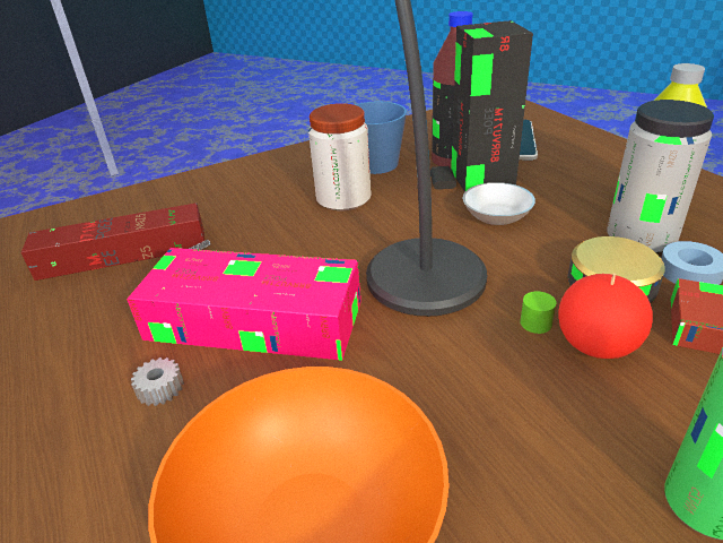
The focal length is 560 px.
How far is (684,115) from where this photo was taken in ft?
1.77

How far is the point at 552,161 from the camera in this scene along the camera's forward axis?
814mm

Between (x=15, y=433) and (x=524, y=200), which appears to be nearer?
(x=15, y=433)

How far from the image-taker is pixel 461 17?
0.71 m

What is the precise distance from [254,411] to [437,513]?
0.16m

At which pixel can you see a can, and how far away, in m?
[618, 261], 0.546 m

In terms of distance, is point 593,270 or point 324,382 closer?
point 324,382

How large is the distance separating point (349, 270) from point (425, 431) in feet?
0.64

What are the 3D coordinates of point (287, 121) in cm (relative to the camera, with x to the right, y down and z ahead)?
(-35.6, -72.0, 271.0)

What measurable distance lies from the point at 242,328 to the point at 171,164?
205.5 cm

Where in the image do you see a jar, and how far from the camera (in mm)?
(340, 156), 680 mm

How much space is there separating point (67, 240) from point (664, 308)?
63.1 cm

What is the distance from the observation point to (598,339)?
0.46m

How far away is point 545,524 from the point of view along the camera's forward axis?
372 millimetres

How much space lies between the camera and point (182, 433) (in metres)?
0.38

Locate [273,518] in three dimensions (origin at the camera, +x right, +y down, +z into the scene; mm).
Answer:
(-59, 167, 382)

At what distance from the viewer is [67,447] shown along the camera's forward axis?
446 millimetres

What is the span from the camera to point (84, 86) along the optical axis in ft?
6.90

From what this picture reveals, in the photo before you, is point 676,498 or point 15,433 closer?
point 676,498
